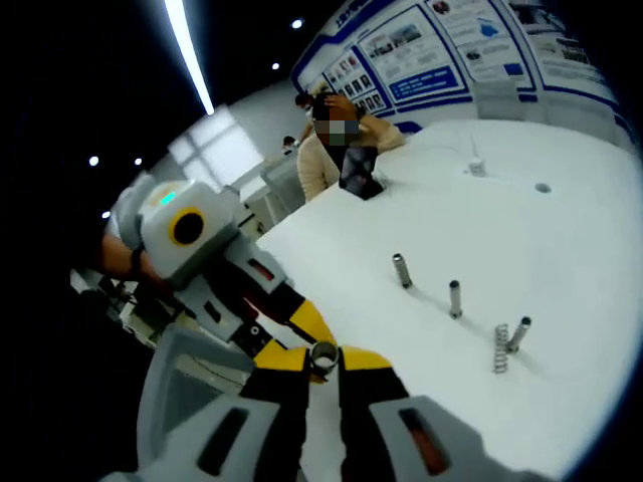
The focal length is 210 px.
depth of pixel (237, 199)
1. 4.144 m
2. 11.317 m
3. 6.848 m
1
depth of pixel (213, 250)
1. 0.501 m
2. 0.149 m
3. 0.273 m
2
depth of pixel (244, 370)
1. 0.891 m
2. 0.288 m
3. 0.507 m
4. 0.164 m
2
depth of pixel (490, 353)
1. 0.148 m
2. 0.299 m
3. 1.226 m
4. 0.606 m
1
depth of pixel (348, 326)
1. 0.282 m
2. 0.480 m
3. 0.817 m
1
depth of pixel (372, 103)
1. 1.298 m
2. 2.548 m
2
